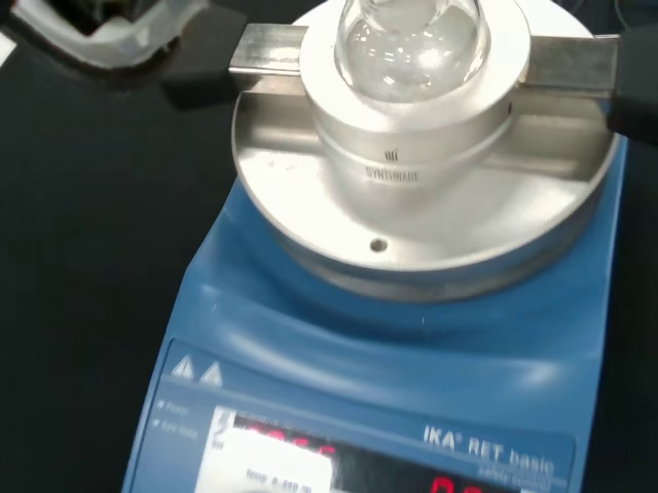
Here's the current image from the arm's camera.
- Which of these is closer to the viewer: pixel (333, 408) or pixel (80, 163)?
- pixel (333, 408)
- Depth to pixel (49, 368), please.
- around 29.4 centimeters
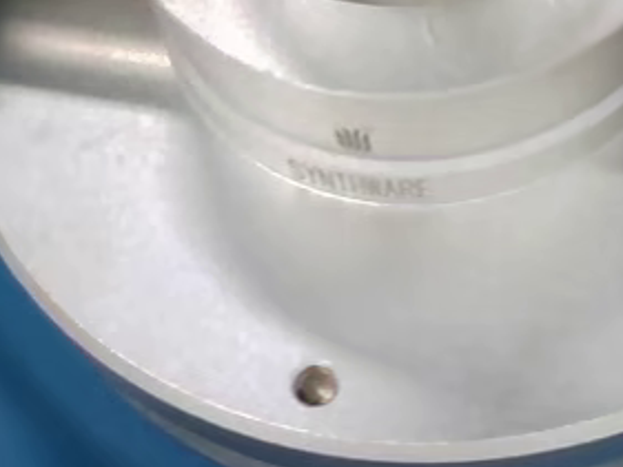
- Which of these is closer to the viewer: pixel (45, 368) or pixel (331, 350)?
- pixel (331, 350)
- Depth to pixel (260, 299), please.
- around 17.6 centimeters
